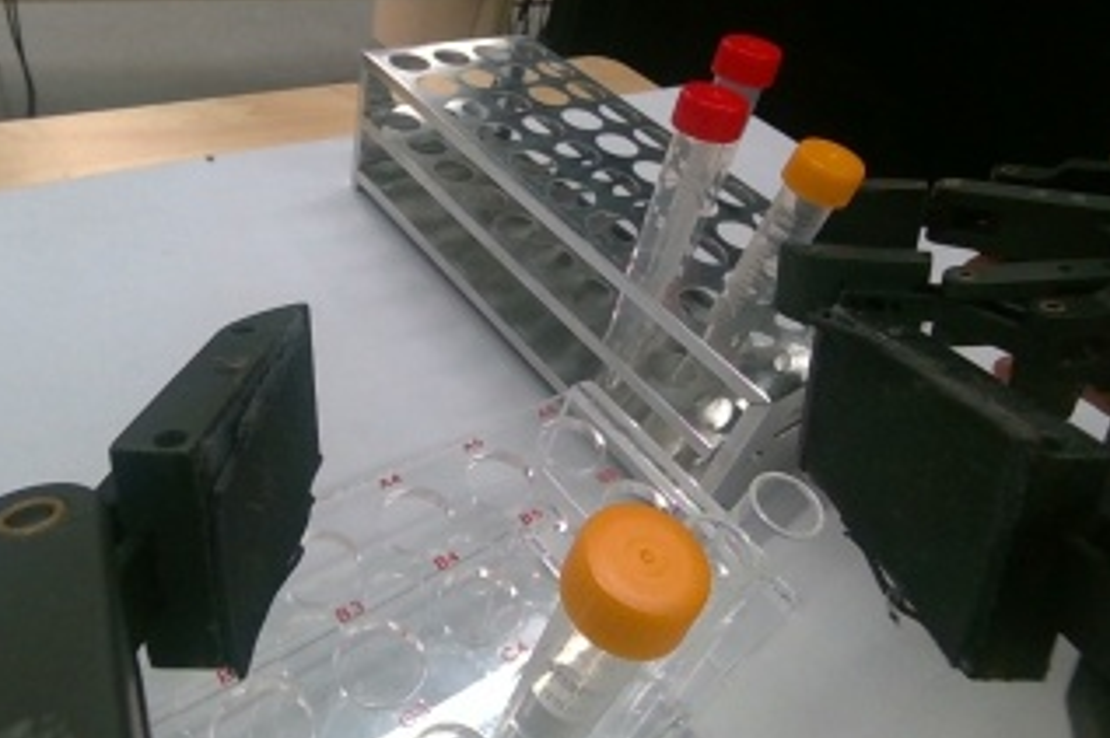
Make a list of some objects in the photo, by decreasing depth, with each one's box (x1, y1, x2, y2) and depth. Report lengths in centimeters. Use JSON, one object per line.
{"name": "metal test tube rack", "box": [354, 38, 802, 504], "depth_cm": 29.5}
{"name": "red-capped test tube", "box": [711, 35, 781, 108], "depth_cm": 25.5}
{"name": "red-capped test tube", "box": [609, 80, 749, 364], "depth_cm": 22.1}

